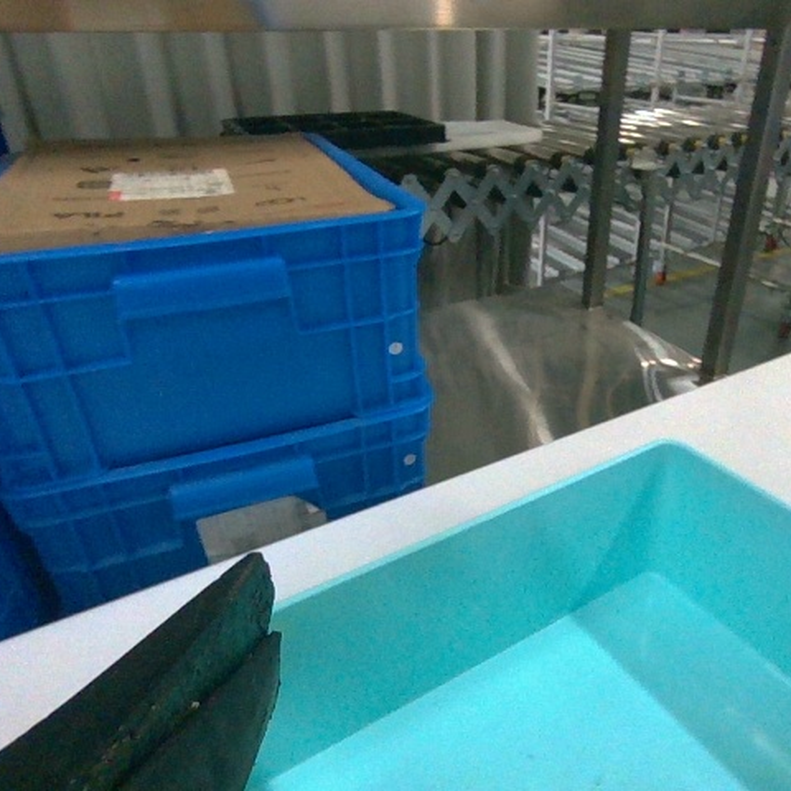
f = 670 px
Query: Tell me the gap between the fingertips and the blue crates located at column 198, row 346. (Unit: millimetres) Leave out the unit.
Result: 416
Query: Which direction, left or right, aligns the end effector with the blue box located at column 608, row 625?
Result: right
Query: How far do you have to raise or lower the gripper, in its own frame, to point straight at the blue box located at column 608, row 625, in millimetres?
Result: down by 247
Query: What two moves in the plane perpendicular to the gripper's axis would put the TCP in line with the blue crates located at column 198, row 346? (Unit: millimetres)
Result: left by 206; down by 121
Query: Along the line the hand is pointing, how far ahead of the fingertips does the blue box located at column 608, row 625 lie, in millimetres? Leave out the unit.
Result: 208
